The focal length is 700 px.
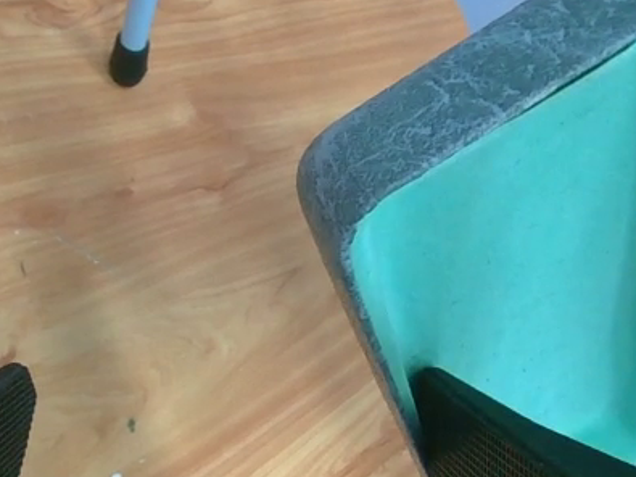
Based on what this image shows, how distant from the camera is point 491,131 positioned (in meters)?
0.095

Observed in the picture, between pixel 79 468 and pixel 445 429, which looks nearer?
pixel 445 429

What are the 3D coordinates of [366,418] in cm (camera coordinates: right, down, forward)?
(2.8, 10.9, 42.3)

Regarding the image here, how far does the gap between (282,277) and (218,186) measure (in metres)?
0.065

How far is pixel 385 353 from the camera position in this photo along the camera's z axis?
118mm

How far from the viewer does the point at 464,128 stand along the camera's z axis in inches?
3.72

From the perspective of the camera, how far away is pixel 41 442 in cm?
28.0

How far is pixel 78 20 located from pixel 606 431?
311 mm

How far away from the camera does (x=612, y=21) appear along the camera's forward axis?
0.097 metres

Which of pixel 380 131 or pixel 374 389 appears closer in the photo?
pixel 380 131

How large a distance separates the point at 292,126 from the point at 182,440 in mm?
215

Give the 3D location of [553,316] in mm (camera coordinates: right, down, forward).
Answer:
(49, 17, 153)

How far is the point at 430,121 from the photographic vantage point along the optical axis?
0.318 ft

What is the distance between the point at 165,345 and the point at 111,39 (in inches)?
6.59

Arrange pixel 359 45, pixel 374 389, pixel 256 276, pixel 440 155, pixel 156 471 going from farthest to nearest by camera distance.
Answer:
pixel 359 45 > pixel 374 389 > pixel 256 276 > pixel 156 471 > pixel 440 155

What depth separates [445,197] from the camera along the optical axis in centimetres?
11.8

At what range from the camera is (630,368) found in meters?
0.174

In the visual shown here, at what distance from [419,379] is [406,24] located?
489 millimetres

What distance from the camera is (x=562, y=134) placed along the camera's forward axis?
0.123m

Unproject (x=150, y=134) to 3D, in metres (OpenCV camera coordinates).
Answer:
(-0.091, -0.056, 0.370)

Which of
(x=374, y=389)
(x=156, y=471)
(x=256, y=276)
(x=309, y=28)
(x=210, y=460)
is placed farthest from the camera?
(x=309, y=28)

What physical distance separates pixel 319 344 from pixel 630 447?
0.241 m

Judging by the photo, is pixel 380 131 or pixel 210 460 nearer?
pixel 380 131
